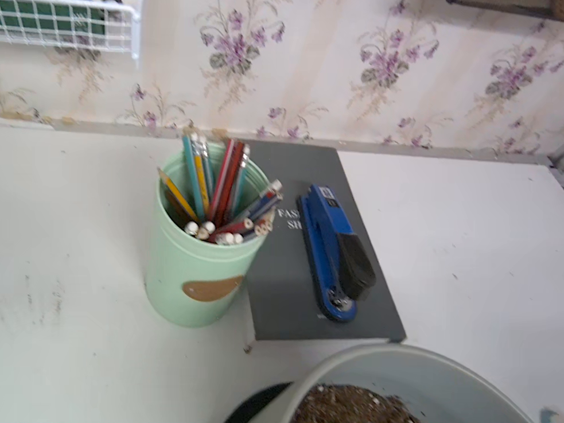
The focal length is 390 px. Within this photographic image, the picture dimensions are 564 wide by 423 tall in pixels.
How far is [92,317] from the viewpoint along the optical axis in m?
0.370

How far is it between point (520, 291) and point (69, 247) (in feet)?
1.941

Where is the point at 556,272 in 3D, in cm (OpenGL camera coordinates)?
(37.4, -8.4, -65.4)

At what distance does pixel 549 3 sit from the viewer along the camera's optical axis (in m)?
0.513

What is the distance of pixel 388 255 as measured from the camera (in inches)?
22.17

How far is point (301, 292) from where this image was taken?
432 millimetres

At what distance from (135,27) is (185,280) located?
19.7 centimetres

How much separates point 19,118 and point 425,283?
0.609 meters

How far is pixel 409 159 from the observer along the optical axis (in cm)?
70.3

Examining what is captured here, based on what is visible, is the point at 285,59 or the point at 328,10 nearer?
the point at 328,10

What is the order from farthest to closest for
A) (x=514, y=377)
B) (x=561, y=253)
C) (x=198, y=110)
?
(x=561, y=253) > (x=198, y=110) > (x=514, y=377)

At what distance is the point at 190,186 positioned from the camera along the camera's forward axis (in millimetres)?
359

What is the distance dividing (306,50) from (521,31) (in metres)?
0.302

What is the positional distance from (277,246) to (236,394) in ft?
0.519

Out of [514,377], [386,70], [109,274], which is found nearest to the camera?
[109,274]

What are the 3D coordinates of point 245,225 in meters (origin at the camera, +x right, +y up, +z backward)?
(-0.030, -0.010, -0.294)

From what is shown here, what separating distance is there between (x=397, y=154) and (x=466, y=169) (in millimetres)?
116

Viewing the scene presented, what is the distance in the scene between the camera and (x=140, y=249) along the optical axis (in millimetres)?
435

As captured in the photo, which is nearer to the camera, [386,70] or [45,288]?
[45,288]

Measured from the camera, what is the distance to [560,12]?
0.526 metres

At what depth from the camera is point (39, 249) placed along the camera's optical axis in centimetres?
38.9

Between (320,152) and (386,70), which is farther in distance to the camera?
(386,70)

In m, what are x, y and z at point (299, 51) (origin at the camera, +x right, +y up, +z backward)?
(0.016, 0.204, -0.559)
